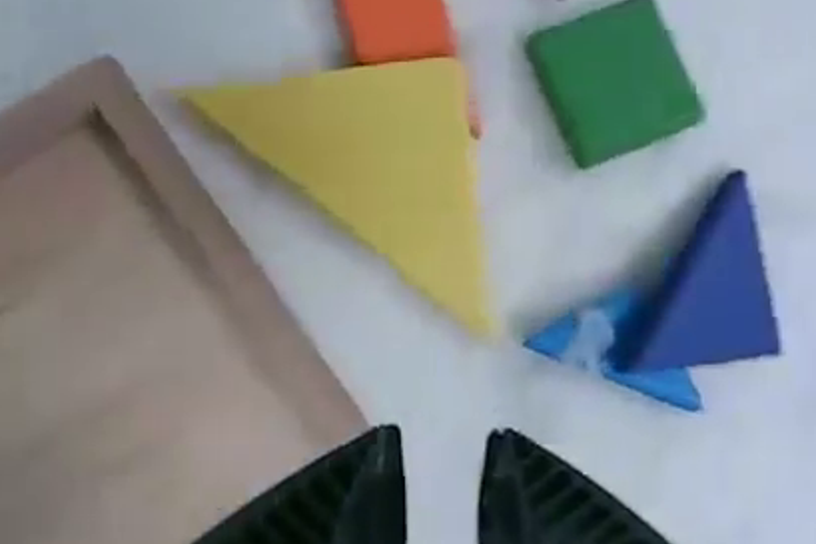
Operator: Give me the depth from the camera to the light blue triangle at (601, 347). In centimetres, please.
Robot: 22.4 cm
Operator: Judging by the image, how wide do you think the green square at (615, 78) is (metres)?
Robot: 0.035 m
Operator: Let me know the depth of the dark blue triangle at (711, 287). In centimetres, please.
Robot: 21.9 cm
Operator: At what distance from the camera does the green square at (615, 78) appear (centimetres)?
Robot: 22.5 cm
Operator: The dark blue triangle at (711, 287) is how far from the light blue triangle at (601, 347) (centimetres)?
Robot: 3.0 cm
